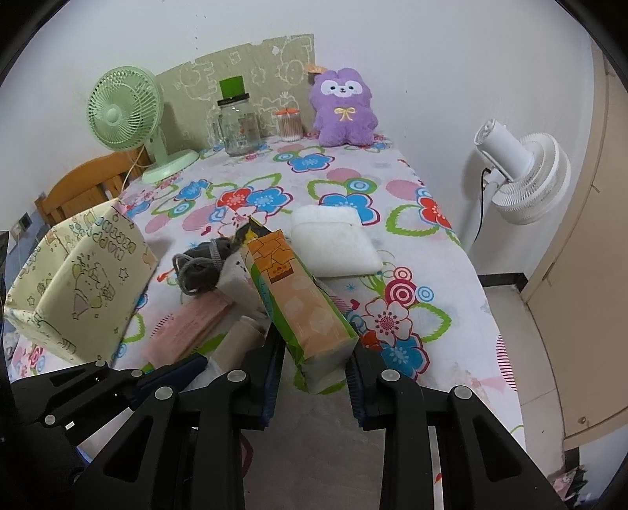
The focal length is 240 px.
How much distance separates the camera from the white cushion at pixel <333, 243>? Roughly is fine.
Roughly 20 centimeters from the viewpoint.
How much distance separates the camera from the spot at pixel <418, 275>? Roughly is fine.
Roughly 20 centimeters from the viewpoint.
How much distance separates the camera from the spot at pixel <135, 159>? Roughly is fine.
Roughly 55 centimeters from the viewpoint.
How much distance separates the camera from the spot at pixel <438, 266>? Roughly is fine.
Roughly 21 centimeters from the viewpoint.
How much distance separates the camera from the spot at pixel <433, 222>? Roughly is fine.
Roughly 25 centimeters from the viewpoint.
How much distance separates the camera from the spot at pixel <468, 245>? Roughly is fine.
Roughly 67 centimeters from the viewpoint.
